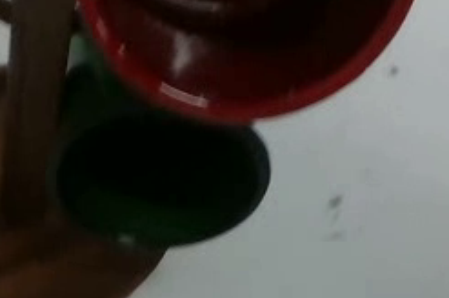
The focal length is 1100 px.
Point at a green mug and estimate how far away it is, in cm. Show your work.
Pixel: (146, 177)
Endpoints: (62, 122), (243, 219)
Size in the image = √((243 − 62)² + (219 − 122)²) = 205 px
Actual size ≈ 8.5 cm
Distance from the camera = focal length × actual size ÷ size in the image = 1100 × 8.5 ÷ 205 = 45.6 cm
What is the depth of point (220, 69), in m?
0.357
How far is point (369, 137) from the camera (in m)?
0.588
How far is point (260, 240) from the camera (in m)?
0.543
